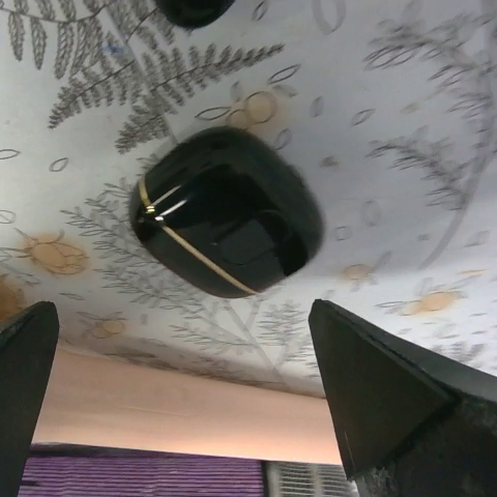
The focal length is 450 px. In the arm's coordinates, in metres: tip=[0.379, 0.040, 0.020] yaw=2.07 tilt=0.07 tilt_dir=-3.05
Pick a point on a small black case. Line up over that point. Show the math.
Small black case: pixel (225, 217)
Spot straight below the gripper: (181, 269)
Gap right in the picture ≈ 0.012 m
Gap up in the picture ≈ 0.043 m
Picture right, in the arm's axes = (cos(yaw), sin(yaw)) = (cos(2.07), sin(2.07)) = (-0.479, 0.878)
Picture up, in the arm's axes = (-sin(yaw), cos(yaw)) = (-0.878, -0.479)
Move = gap right * picture right + gap up * picture up = 0.012 * (-0.479, 0.878) + 0.043 * (-0.878, -0.479) = (-0.044, -0.010) m
Goal = tip + move = (0.379, 0.040) + (-0.044, -0.010) = (0.335, 0.030) m
Distance to move = sqrt((-0.044)^2 + (-0.010)^2) = 0.045 m
Lined up already (within 0.02 m)? 0.045 >= 0.02, so no
